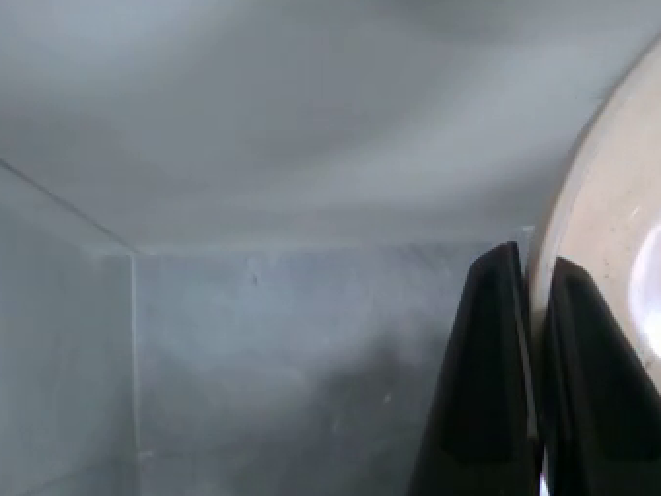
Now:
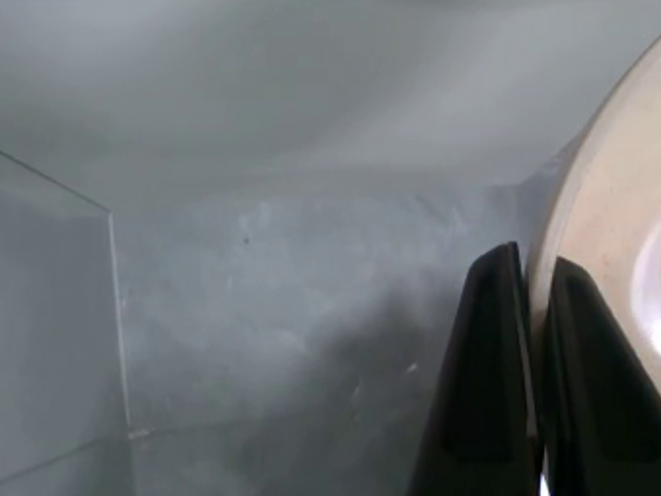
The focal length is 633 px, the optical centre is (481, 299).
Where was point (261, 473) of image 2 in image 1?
[256, 495]
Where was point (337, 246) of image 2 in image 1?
[336, 288]
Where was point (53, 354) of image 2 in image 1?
[81, 381]
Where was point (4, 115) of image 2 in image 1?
[73, 185]
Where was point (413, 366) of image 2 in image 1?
[400, 400]
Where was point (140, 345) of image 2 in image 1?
[152, 373]
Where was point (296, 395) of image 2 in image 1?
[292, 424]
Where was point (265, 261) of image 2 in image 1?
[270, 300]
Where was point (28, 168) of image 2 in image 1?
[77, 221]
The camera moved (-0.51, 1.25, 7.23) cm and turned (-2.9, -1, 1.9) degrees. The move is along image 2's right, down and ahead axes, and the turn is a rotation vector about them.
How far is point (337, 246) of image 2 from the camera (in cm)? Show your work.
Match in image 1: (336, 288)
Lens distortion: small
Corrected for the turn = (336, 288) rotated by (2.9, 1, -1.9) degrees = (346, 261)
Disparity in y = 261 - 246 = 15 px
Pixels from centre = 261 - 299 = -38 px
Depth = (focal length · move down - pixels from centre · move ahead) / disparity = (633 · 1.25 - (-38) · 7.23) / 15 = (791.25 - (-274.74)) / 15 = 1065.99 / 15 = 71.1 cm
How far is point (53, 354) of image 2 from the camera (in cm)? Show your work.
Match in image 1: (81, 381)
Lens distortion: small
Corrected for the turn = (81, 381) rotated by (2.9, 1, -1.9) degrees = (101, 361)
Disparity in x = 101 - 53 = 48 px
Pixels from centre = 101 - 481 = -380 px
Depth = (focal length · move right - pixels from centre · move ahead) / disparity = (633 · (-0.51) - (-380) · 7.23) / 48 = (-322.83 - (-2747.4)) / 48 = 2424.57 / 48 = 50.5 cm
